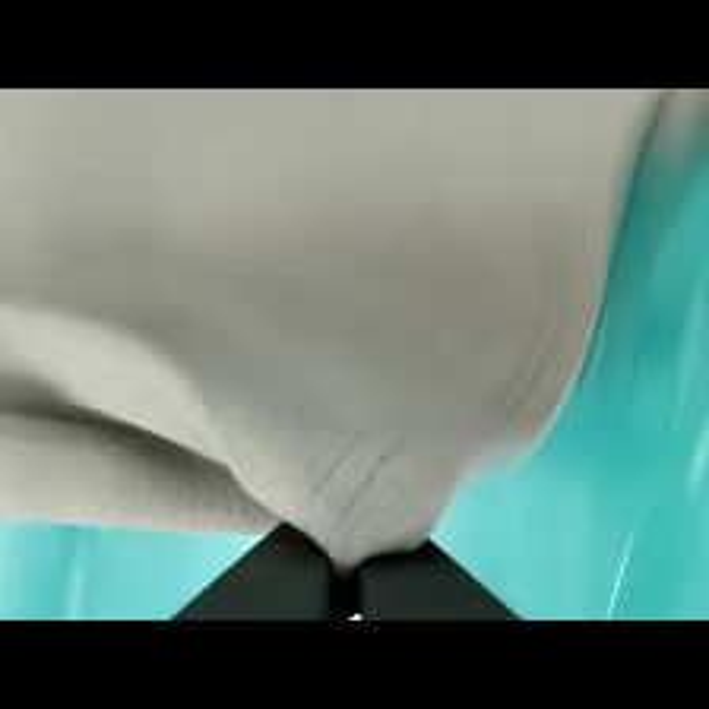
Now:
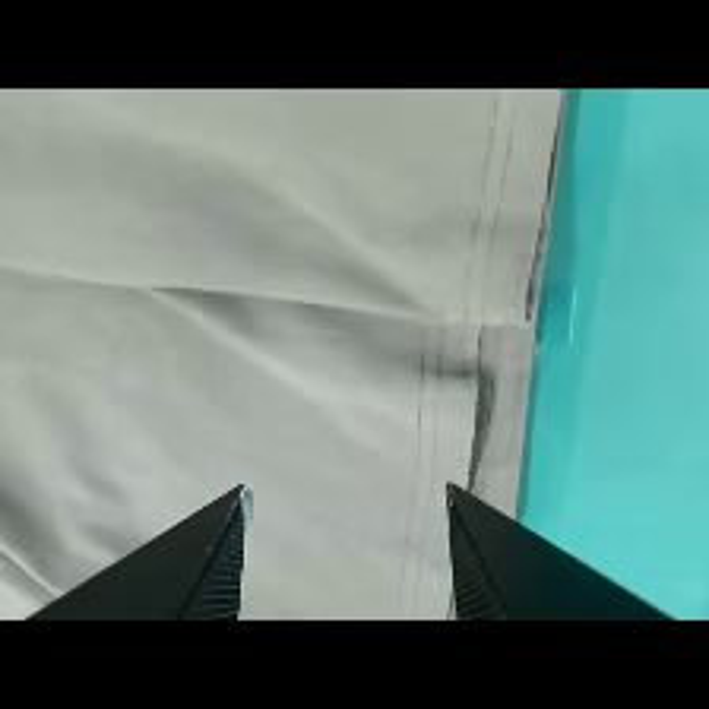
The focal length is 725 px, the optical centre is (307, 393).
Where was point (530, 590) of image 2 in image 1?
on the gripper
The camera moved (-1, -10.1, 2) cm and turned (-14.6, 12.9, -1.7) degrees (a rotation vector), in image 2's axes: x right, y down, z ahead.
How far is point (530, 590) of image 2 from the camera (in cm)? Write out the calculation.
In image 1: it moves with the camera, so can't triangulate
Depth by eye ≈ 11.3 cm
